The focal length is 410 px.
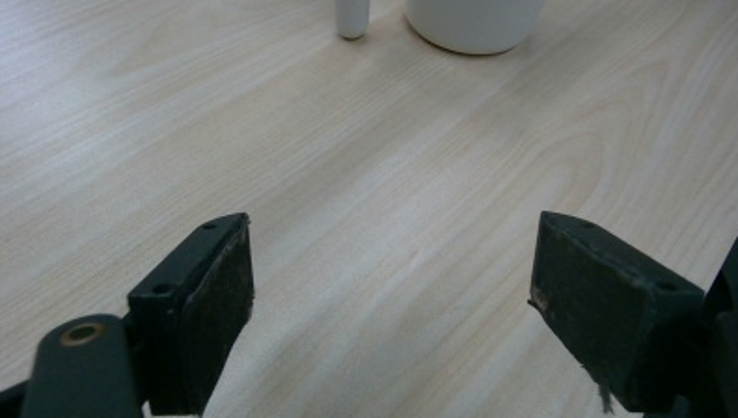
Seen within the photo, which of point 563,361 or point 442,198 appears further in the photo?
point 442,198

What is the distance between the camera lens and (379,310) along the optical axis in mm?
133

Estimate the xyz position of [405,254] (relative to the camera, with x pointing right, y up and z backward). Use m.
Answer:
(0.013, -0.016, -0.145)

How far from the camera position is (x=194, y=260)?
0.074 meters

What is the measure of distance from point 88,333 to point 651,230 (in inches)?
7.12

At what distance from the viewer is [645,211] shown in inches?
6.38

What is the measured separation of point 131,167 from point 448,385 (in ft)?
0.469

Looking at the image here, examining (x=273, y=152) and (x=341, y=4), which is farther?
(x=341, y=4)

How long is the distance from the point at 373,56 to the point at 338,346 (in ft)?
0.476

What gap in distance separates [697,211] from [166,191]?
0.691 ft

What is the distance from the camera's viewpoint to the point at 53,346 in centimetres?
6.0

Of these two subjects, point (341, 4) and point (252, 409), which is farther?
point (341, 4)

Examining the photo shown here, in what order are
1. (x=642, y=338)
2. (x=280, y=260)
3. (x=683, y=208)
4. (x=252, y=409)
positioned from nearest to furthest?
(x=642, y=338) → (x=252, y=409) → (x=280, y=260) → (x=683, y=208)

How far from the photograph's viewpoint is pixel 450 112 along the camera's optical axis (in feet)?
0.613

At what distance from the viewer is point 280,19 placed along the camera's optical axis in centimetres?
22.0

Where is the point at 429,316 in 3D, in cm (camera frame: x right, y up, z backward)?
(2.0, -3.5, -13.3)

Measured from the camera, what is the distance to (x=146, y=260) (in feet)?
0.453

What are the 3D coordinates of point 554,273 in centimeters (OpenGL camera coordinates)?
(4.0, -1.4, -8.8)

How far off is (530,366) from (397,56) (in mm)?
155

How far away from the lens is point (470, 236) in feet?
0.496

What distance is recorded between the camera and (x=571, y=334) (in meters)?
0.086

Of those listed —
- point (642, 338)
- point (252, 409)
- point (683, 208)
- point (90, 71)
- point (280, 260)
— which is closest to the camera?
point (642, 338)

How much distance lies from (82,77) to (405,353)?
191 millimetres
